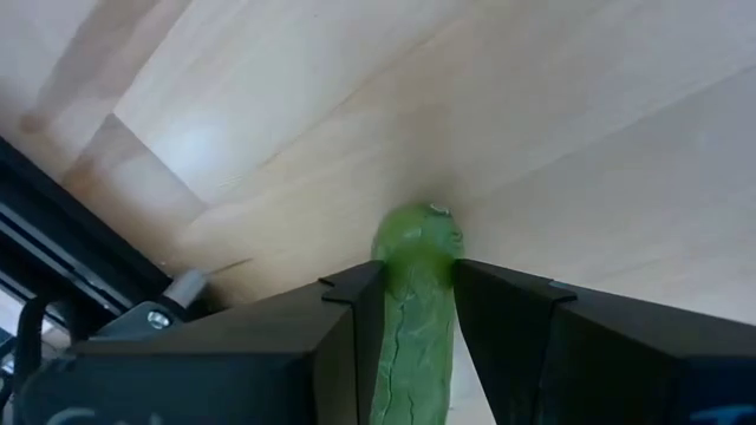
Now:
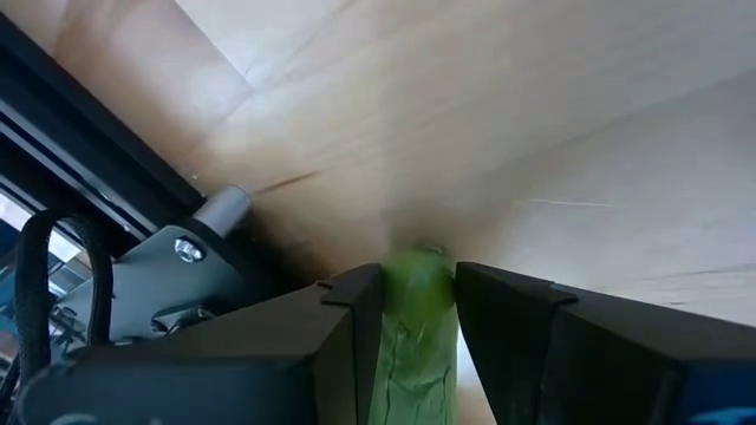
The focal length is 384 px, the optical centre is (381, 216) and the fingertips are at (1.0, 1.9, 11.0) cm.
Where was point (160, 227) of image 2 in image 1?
[136, 303]
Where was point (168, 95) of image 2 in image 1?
[147, 209]
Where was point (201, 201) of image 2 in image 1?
[168, 281]
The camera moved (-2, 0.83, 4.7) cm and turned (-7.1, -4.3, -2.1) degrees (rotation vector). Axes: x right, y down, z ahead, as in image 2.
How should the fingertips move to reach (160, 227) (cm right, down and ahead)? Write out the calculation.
Same point in image 1: (136, 303)
Lens distortion: small, but there's too little parallax to triangulate reliably
Depth ≈ 12.5 cm
Right of the camera = (x - centre x) · depth / focal length = (160 - 381) · 12.5 / 384 = -7.2 cm
Down from the camera = (y - centre y) · depth / focal length = (227 - 216) · 12.5 / 384 = 0.4 cm
From the fingertips = (right, down, depth) - fingertips = (-7.2, 0.4, 12.5) - (1.0, 1.9, 11.0) = (-8.2, -1.5, 1.5) cm
Would closing now pinch that exact spot? no
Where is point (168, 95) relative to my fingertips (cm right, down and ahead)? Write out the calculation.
Same point in image 1: (147, 209)
Lens distortion: small
Corrected for the turn = (147, 209) rotated by (7.1, 4.3, 2.1) degrees = (184, 154)
Parallax in y = 154 - 95 = 59 px
Pixels from centre = 154 - 216 = -62 px
Depth = (focal length · move down - pixels from centre · move ahead) / parallax = (384 · 0.83 - (-62) · 4.7) / 59 = (318.72 - (-291.4)) / 59 = 610.12 / 59 = 10.3 cm
Right of the camera = (x - centre x) · depth / focal length = (168 - 381) · 10.3 / 384 = -5.7 cm
Down from the camera = (y - centre y) · depth / focal length = (95 - 216) · 10.3 / 384 = -3.2 cm
From the fingertips = (right, down, depth) - fingertips = (-5.7, -3.2, 10.3) - (1.0, 1.9, 11.0) = (-6.7, -5.1, -0.7) cm
Would closing now pinch that exact spot? no
